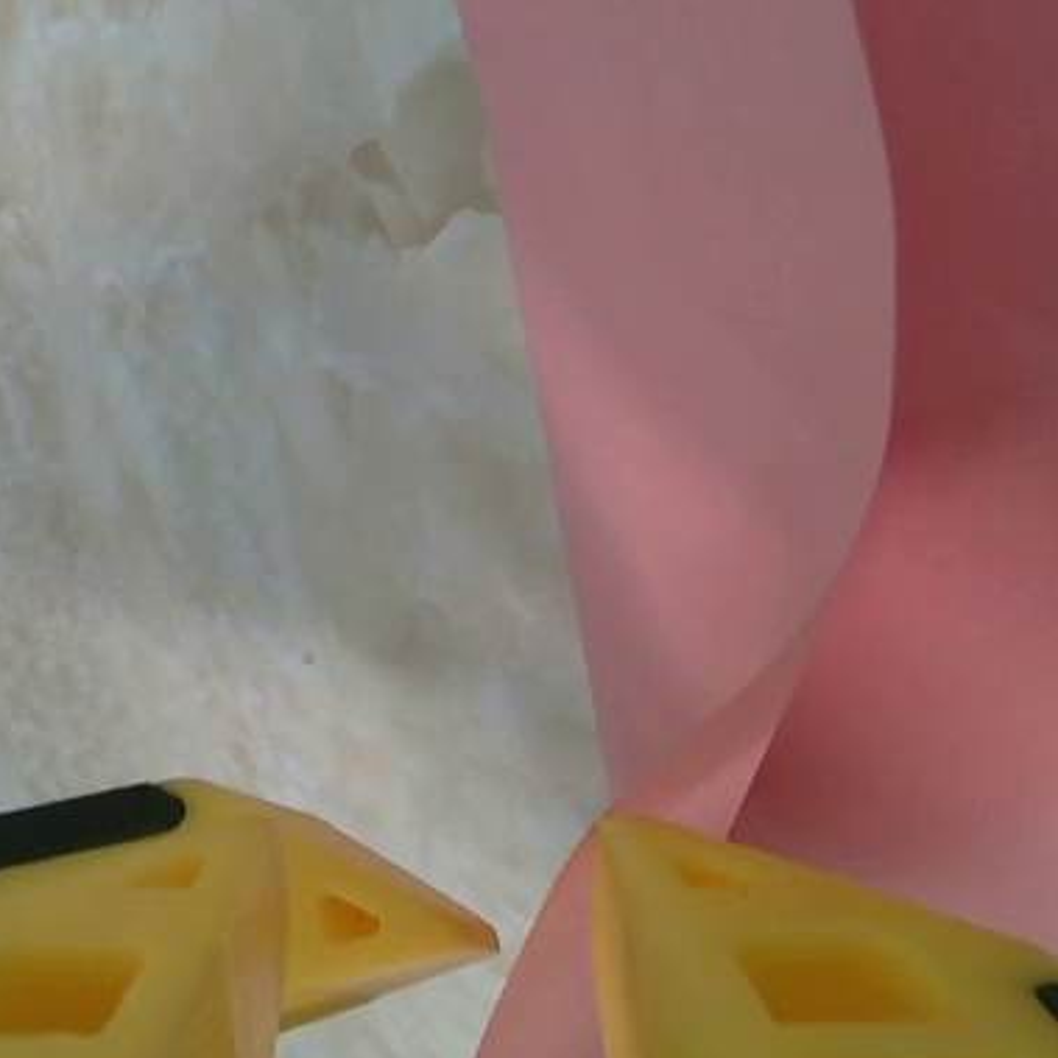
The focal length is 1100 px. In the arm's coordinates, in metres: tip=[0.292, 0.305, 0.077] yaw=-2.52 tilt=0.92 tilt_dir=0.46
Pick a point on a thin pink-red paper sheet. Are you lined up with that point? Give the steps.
Thin pink-red paper sheet: at (886, 76)
Going straight down, the gripper lands at: (881, 636)
Error right in the picture: about -0.006 m
Error up in the picture: about 0.064 m
Picture right, in the arm's axes = (cos(yaw), sin(yaw)) = (cos(-2.52), sin(-2.52)) = (-0.813, -0.582)
Picture up, in the arm's axes = (-sin(yaw), cos(yaw)) = (0.582, -0.813)
Move = error right * picture right + error up * picture up = -0.006 * (-0.813, -0.582) + 0.064 * (0.582, -0.813) = (0.042, -0.049) m
New position = tip + move = (0.292, 0.305) + (0.042, -0.049) = (0.334, 0.256) m
Length of the move = sqrt(0.042^2 + (-0.049)^2) = 0.065 m
Lined up (within 0.02 m)? 0.065 >= 0.02, so no
